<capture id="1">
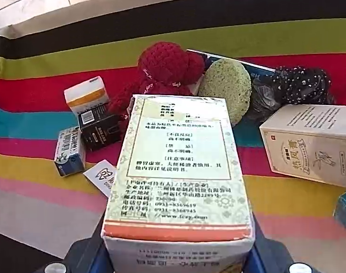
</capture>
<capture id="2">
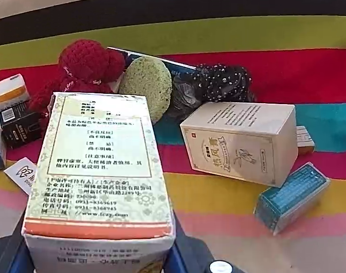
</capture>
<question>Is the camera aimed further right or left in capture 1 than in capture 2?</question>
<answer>Left.</answer>
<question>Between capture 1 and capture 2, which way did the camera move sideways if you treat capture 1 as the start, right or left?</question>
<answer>Right.</answer>
